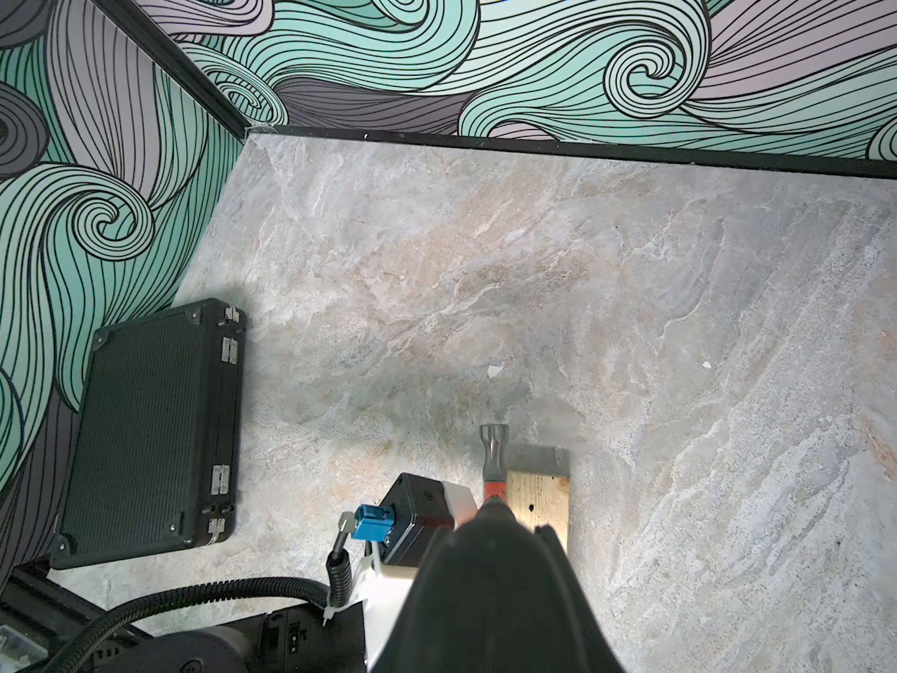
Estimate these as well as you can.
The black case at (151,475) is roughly 0.217 m across.
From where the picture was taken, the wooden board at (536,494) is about 0.393 m away.
